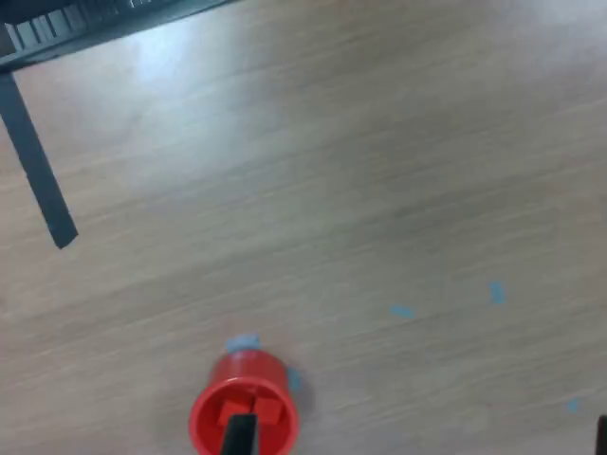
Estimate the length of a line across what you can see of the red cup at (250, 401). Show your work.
Actual size ≈ 8.5 cm
Opposite edges: (194, 401), (292, 401)
Size in pixels = 292 − 194 = 98 px
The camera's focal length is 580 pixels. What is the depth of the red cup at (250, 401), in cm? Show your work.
Distance = focal length × actual size / size in pixels = 580 × 8.5 / 98 = 50.3 cm
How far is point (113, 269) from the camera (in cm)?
54.7
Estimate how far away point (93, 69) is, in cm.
50.2
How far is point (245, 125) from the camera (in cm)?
51.9
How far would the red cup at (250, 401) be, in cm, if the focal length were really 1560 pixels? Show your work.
Distance = focal length × actual size / size in pixels = 1560 × 8.5 / 98 = 135.3 cm
